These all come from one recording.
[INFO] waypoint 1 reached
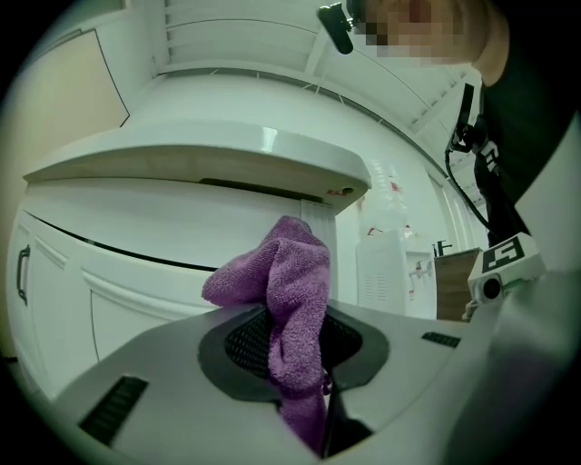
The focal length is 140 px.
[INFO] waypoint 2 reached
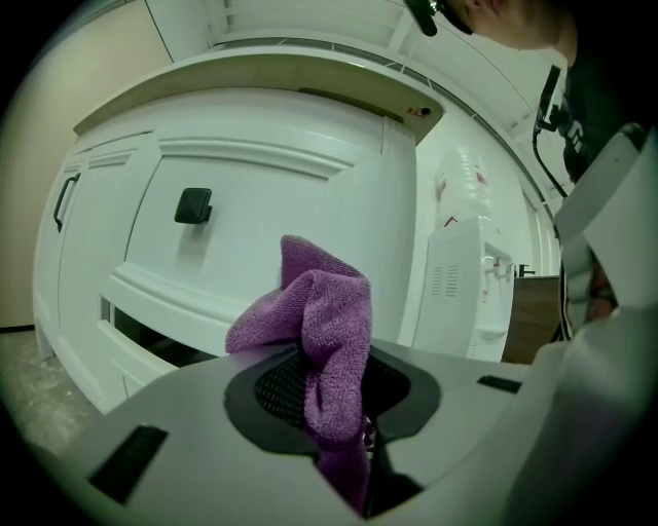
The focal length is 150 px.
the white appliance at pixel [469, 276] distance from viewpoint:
0.427 metres
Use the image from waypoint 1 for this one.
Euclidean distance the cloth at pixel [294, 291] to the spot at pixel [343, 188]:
0.126 metres
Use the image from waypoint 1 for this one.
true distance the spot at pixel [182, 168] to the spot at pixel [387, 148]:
2.011 metres
